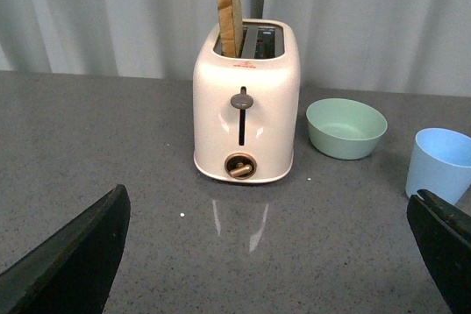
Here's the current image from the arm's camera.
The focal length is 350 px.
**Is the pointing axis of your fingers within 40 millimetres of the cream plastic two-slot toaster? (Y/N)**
N

